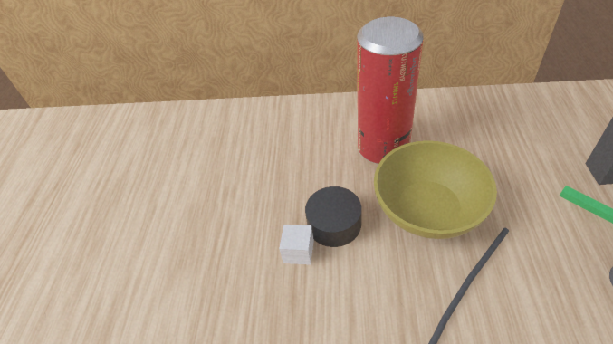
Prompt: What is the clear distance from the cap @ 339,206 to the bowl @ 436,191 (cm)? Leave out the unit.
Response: 1.4

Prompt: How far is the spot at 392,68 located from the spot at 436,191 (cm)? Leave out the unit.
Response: 12.6

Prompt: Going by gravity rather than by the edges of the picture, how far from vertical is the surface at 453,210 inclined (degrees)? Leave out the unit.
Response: 90

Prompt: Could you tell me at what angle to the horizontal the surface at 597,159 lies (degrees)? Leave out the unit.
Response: 90

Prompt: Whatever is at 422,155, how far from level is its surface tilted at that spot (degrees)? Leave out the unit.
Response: 64

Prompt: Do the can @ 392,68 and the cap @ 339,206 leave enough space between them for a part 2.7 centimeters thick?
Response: yes

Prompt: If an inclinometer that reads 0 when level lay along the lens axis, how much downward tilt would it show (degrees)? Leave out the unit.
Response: 48

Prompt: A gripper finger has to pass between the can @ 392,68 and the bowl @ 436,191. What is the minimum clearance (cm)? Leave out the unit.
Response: 0.7

